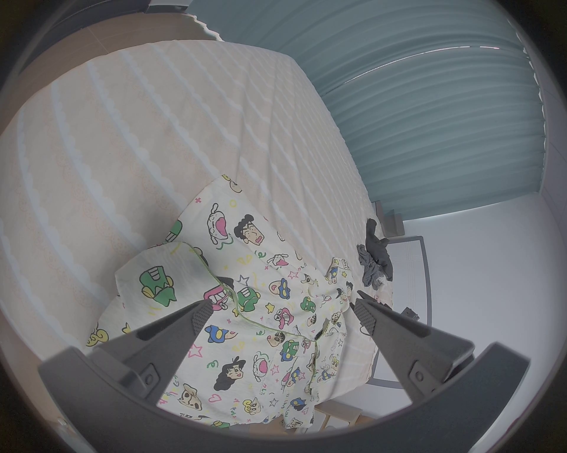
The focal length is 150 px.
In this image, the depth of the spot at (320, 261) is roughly 43.5cm.
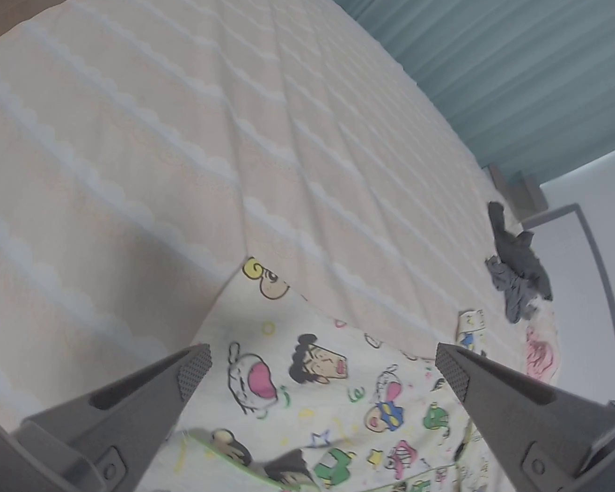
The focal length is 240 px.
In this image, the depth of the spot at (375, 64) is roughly 59.8cm.
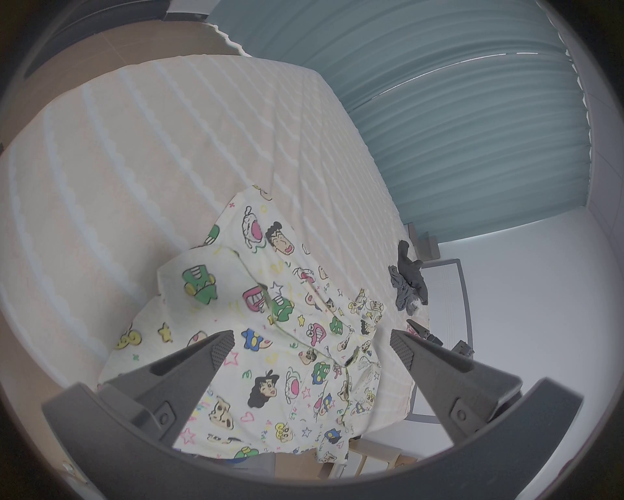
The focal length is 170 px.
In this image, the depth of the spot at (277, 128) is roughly 35.8cm.
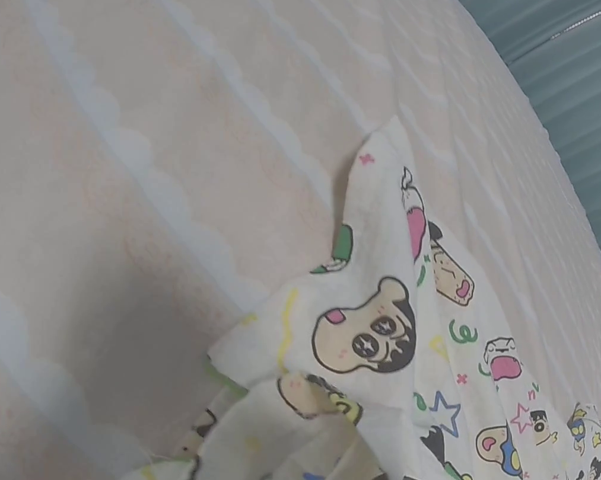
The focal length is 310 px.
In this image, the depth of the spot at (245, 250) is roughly 14.2cm.
